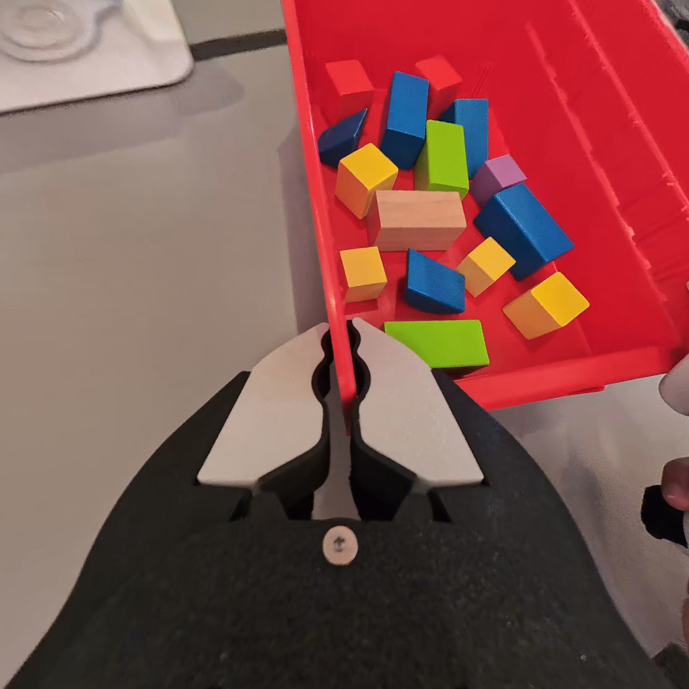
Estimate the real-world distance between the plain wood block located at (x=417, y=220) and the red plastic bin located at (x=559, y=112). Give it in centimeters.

approximately 14.6 centimetres

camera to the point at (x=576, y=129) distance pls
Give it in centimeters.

approximately 20.6 centimetres

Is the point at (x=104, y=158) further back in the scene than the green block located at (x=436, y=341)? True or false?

true

